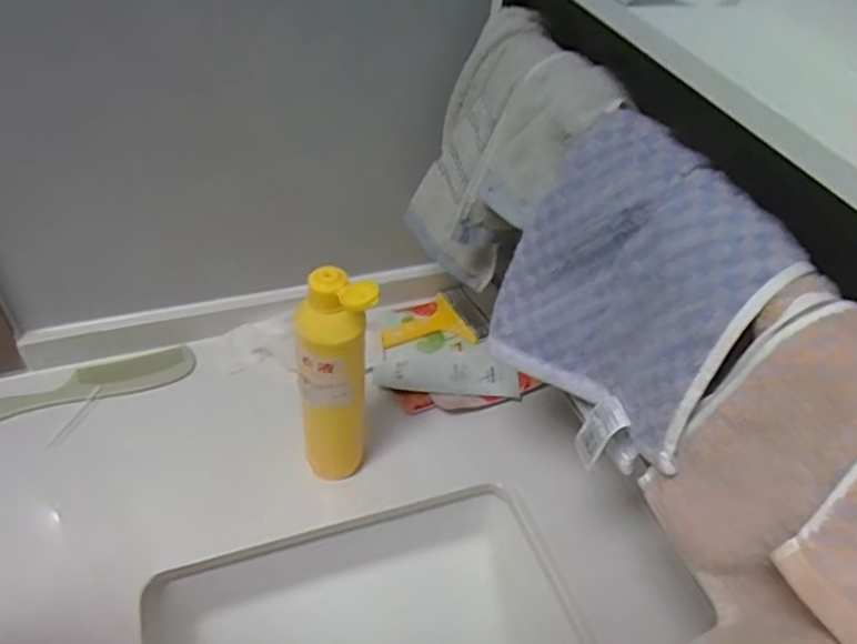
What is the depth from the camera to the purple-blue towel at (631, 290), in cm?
38.6
